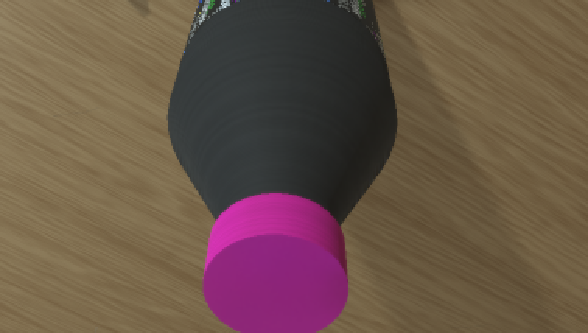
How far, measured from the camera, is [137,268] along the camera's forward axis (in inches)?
16.77

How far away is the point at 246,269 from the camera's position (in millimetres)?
147

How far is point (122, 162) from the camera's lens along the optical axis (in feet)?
1.252

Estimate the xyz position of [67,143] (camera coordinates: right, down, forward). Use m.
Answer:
(-0.120, -0.012, 0.375)

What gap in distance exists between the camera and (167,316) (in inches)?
17.68

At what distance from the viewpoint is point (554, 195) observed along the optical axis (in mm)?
392

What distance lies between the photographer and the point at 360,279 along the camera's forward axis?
0.429 m

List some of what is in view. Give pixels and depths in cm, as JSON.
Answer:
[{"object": "bottle", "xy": [282, 109], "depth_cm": 16.9}]

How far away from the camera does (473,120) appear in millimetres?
365

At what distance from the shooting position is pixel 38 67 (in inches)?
13.71

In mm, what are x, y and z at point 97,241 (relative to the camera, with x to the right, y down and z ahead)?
(-114, 43, 414)
